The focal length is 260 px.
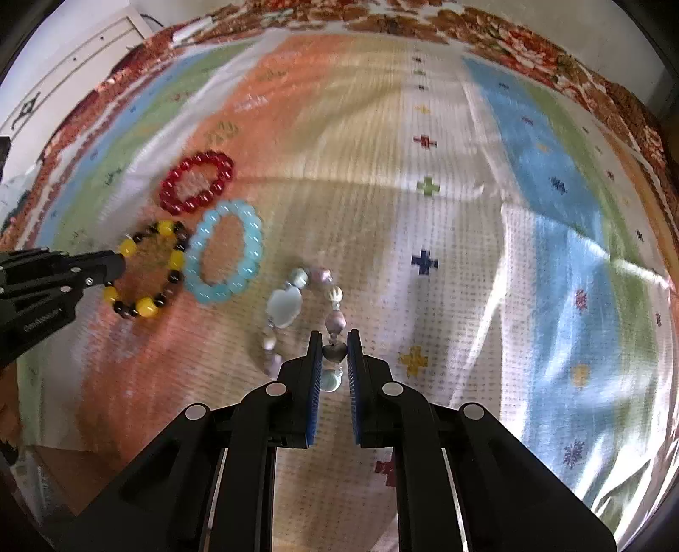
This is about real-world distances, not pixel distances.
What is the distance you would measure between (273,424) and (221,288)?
10.1cm

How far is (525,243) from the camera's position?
0.482 ft

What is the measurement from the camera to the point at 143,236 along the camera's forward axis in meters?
0.17

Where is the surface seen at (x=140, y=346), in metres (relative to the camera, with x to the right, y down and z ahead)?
(-0.132, 0.045, 0.133)

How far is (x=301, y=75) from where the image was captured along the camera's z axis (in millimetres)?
250

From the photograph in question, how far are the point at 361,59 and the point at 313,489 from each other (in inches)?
17.56

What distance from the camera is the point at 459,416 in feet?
0.21

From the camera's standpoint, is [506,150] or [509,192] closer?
[509,192]

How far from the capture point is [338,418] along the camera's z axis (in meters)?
0.12

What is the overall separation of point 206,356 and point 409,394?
4.49 inches

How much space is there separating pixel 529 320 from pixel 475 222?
0.07 meters

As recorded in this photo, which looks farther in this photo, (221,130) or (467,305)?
(221,130)

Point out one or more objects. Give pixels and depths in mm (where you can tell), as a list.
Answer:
- white cabinet [63,71]
- cloth [530,212]: 155 mm
- pale mixed-bead bracelet [285,306]

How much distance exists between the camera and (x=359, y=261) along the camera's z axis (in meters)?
0.15

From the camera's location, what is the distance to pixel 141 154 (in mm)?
210

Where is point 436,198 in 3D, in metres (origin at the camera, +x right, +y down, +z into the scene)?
(0.067, -0.055, 0.163)

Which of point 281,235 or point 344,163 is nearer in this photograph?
point 281,235

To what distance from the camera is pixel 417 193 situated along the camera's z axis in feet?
0.54
